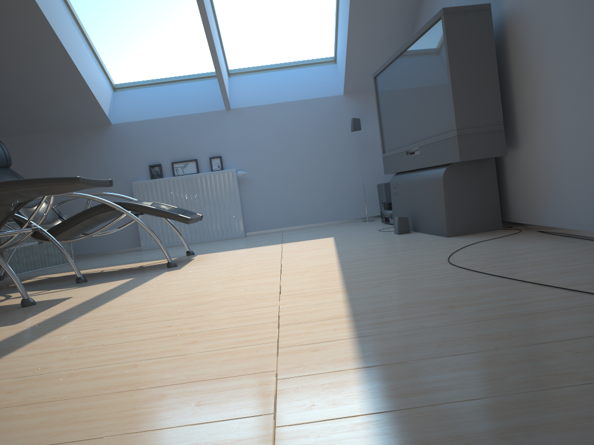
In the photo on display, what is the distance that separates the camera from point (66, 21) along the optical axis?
5006 millimetres

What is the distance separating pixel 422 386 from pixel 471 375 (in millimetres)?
111

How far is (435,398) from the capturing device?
1000 mm

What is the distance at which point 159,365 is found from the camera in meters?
1.45

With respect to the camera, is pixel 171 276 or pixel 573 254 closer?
pixel 573 254

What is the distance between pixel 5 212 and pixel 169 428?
286 centimetres

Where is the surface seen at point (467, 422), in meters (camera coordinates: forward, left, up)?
(0.89, -0.29, -0.35)

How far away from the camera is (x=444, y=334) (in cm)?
139

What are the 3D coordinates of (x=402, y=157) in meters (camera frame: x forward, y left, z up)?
(4.29, -0.88, 0.54)

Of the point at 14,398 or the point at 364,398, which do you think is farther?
the point at 14,398

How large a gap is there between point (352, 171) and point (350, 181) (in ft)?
0.39

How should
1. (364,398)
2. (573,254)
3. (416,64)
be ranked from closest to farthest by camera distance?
(364,398)
(573,254)
(416,64)

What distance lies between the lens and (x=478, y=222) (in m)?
3.50

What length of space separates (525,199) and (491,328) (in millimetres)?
2166

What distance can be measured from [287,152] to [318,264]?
10.6ft

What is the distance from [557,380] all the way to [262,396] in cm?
60

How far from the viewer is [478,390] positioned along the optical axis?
1.01 meters

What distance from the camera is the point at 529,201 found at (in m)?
3.24

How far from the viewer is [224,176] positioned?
5915mm

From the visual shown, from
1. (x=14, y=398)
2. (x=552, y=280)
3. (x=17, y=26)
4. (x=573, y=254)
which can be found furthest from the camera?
(x=17, y=26)

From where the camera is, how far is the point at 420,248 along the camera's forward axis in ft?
10.2

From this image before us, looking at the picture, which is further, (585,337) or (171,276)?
(171,276)

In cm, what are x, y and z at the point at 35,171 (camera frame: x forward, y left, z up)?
(598, 305, 60)
